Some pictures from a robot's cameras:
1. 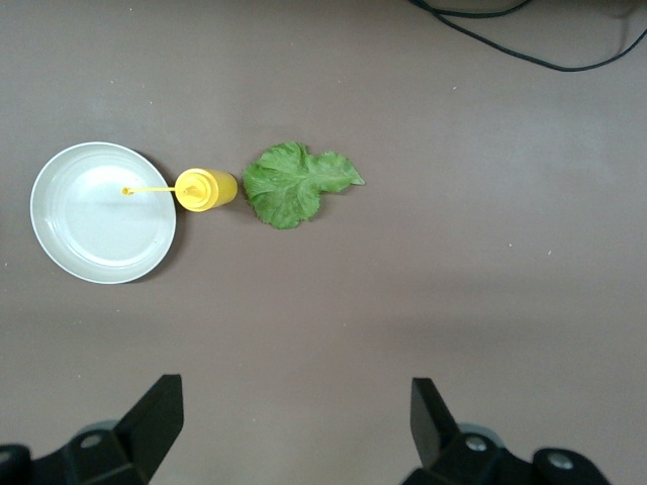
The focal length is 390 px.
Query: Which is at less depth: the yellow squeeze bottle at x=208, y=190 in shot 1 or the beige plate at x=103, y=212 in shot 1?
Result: Looking at the yellow squeeze bottle at x=208, y=190 in shot 1 and the beige plate at x=103, y=212 in shot 1, what sits nearer the lens is the yellow squeeze bottle.
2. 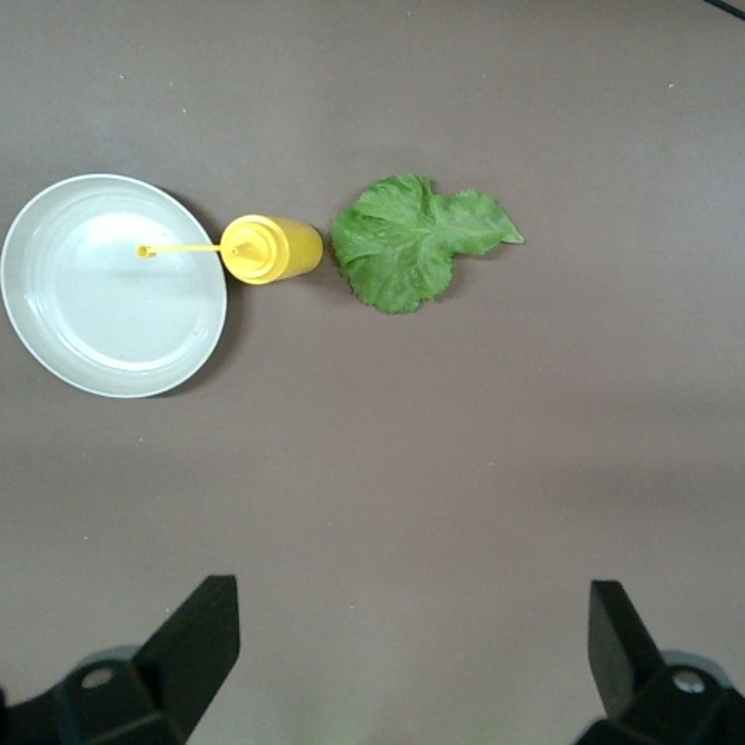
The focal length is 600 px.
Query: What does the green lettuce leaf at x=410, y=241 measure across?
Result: The green lettuce leaf at x=410, y=241 measures 5.6 inches across.
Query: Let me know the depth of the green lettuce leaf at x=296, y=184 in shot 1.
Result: The photo places the green lettuce leaf at x=296, y=184 in shot 1 at a depth of 21.9 inches.
